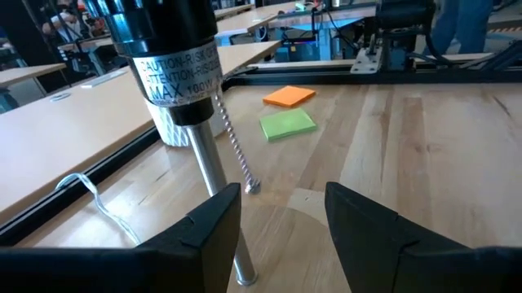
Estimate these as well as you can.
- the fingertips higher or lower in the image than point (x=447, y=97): lower
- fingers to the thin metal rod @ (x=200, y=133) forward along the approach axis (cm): 1.7
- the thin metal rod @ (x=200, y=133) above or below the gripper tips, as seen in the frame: above
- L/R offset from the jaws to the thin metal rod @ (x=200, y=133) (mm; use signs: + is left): +38
